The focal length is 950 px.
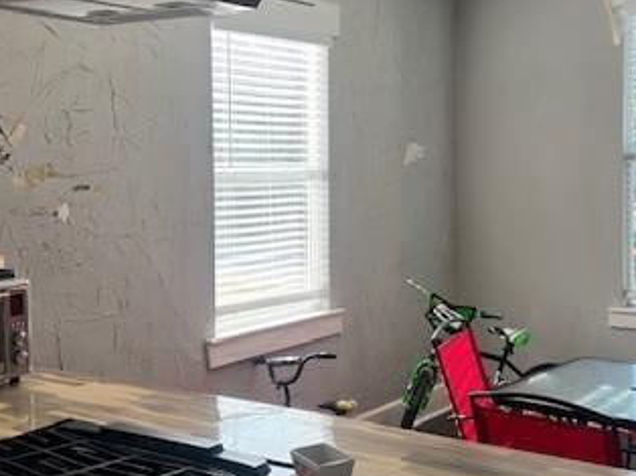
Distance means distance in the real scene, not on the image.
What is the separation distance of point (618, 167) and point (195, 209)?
2.41 m

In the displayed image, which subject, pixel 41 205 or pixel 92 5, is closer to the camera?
pixel 92 5

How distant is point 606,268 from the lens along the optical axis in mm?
4992

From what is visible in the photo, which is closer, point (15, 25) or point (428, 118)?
point (15, 25)

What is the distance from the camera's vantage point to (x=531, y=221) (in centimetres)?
522

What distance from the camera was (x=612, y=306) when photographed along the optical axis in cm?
497

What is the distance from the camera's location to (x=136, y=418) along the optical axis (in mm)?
2246

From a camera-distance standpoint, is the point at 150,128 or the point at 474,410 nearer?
the point at 474,410

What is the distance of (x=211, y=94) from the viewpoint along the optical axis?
3.72 meters

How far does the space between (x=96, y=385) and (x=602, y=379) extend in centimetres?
189

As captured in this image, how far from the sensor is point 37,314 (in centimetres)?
312

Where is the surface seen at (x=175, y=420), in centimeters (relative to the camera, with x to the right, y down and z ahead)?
(-33, 41, 222)

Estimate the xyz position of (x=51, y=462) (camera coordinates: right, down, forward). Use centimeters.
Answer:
(-51, 43, 189)

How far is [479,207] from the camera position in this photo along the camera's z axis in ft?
17.7

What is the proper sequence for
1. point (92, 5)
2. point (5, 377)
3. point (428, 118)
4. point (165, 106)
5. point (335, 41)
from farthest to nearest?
point (428, 118), point (335, 41), point (165, 106), point (5, 377), point (92, 5)

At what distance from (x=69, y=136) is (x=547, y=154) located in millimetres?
2850

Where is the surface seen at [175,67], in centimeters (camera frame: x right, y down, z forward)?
(-54, -64, 355)

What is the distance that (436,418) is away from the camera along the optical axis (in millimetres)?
5180

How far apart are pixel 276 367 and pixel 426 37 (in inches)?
84.5

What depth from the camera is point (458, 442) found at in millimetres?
2045

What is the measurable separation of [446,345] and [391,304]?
142cm

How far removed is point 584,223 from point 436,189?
82 cm

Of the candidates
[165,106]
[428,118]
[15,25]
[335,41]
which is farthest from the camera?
[428,118]
